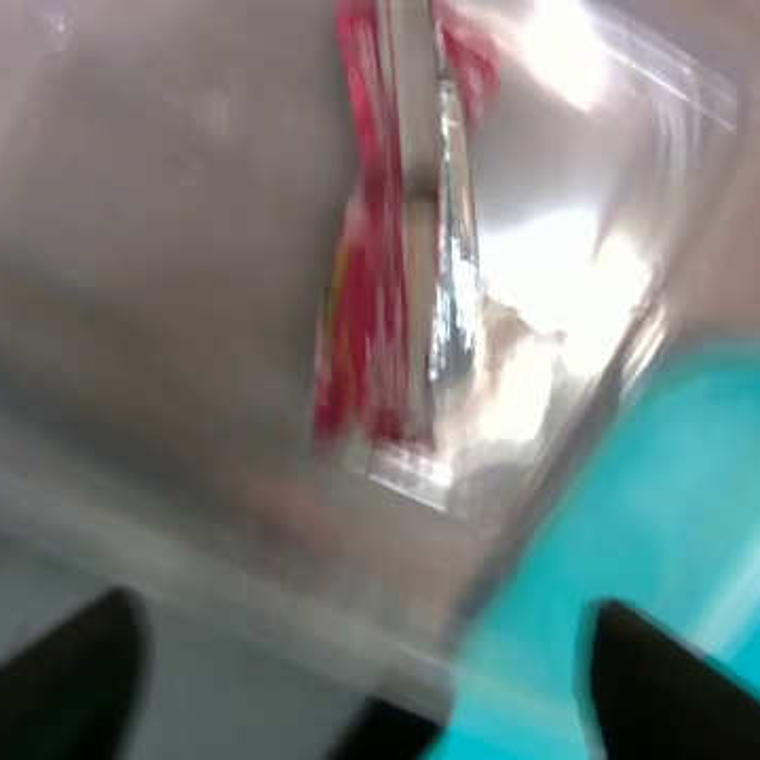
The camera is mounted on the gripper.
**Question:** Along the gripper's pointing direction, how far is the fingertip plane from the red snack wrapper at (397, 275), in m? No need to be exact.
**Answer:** 0.15 meters

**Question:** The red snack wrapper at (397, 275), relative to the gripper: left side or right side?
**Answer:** right

